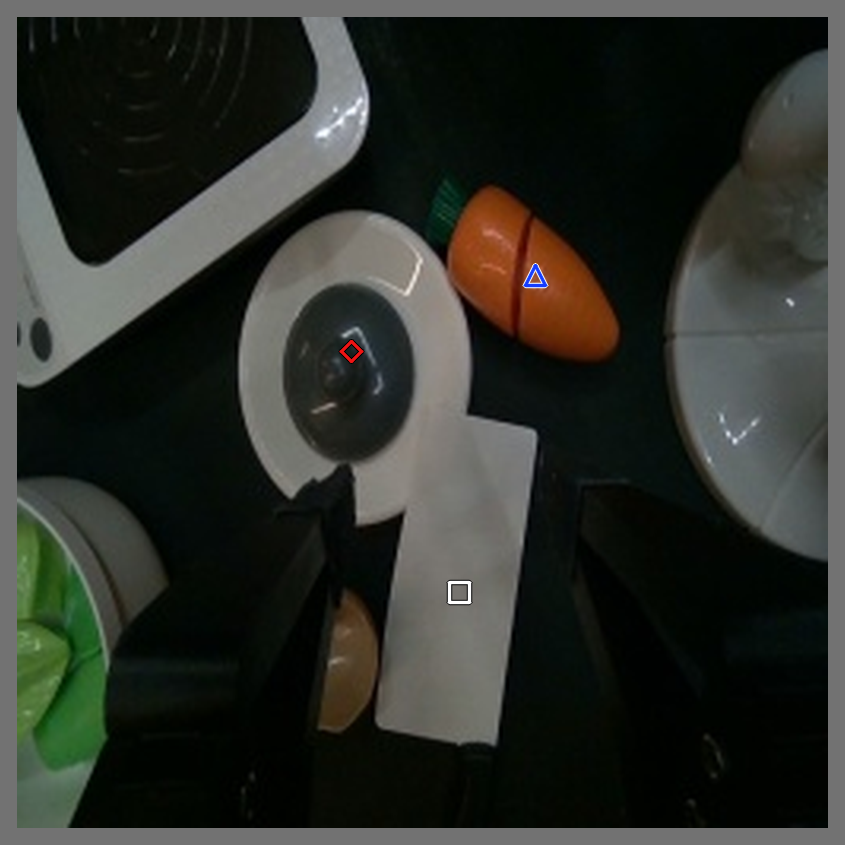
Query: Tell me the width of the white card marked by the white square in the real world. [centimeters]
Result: 5.2
